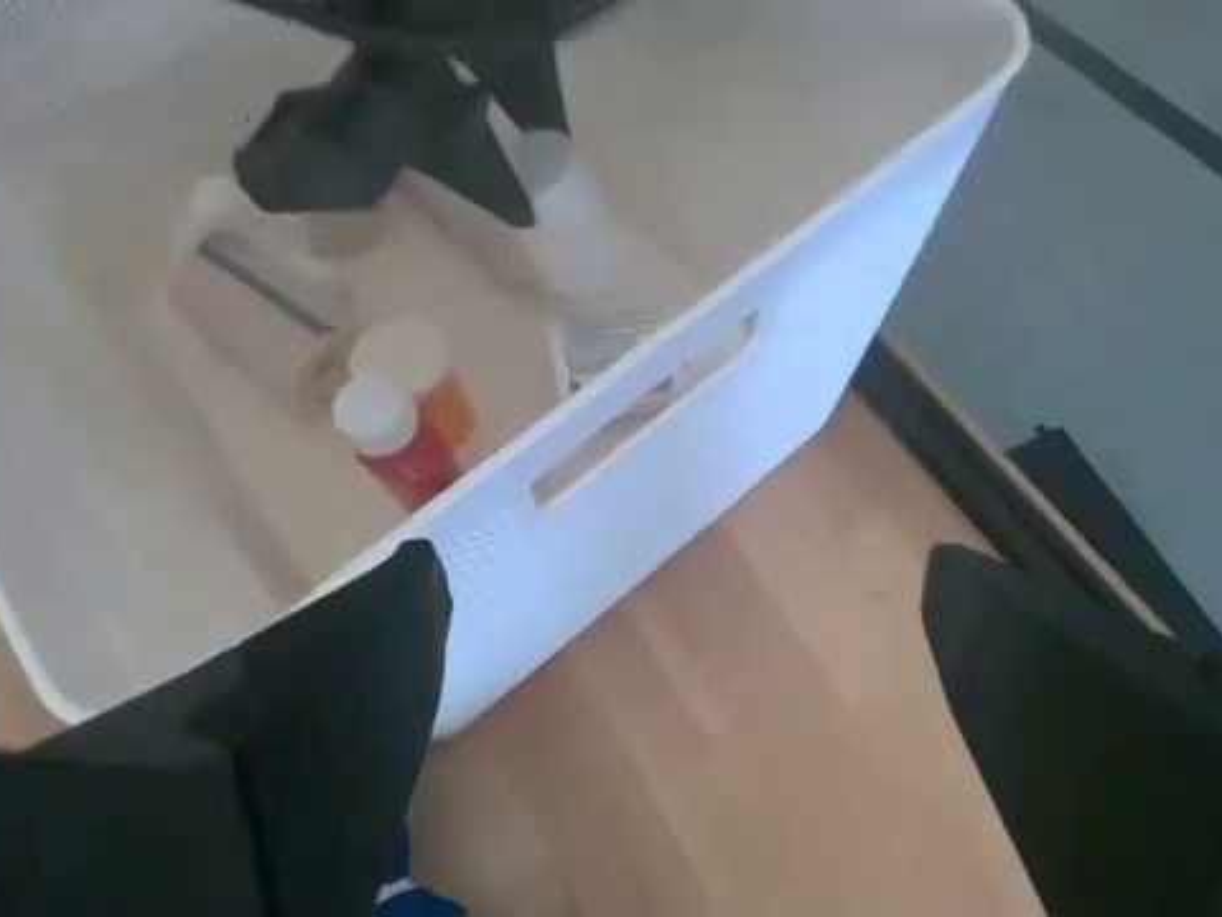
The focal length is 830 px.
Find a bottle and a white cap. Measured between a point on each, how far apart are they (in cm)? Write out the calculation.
Bottle: pixel (403, 454), depth ≈ 33.3 cm
White cap: pixel (375, 408), depth ≈ 32.0 cm
Gap across the image ≈ 1.9 cm
Depth gap = 33.3 - 32.0 = 1.3 cm
Total distance = √(gap across the image² + depth gap²) = √(1.9² + 1.3²) = 2.3 cm
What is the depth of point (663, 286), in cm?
44.9
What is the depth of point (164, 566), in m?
0.27
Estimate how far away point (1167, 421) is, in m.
1.32
